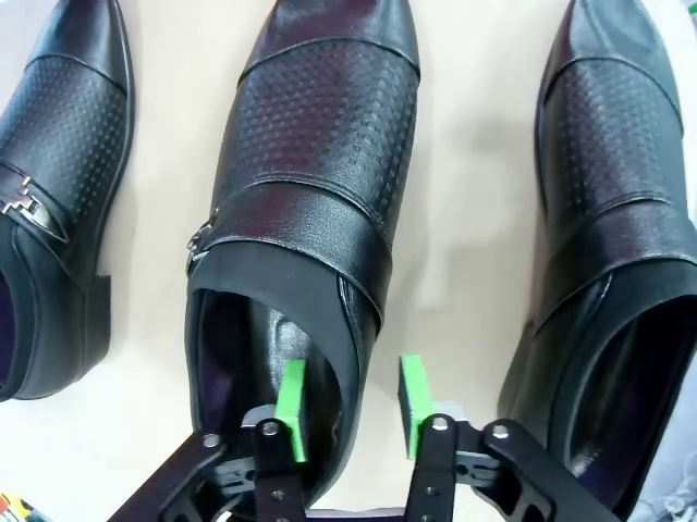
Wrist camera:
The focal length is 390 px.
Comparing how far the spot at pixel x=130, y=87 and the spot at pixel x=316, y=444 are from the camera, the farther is the spot at pixel x=130, y=87.
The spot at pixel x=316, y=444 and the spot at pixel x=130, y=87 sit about 221mm from each other.
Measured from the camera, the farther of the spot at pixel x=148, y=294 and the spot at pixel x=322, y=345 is the spot at pixel x=148, y=294.
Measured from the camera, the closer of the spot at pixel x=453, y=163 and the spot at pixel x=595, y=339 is the spot at pixel x=595, y=339.
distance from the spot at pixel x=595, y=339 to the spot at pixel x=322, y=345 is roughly 91mm
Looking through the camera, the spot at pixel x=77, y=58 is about 169mm away.
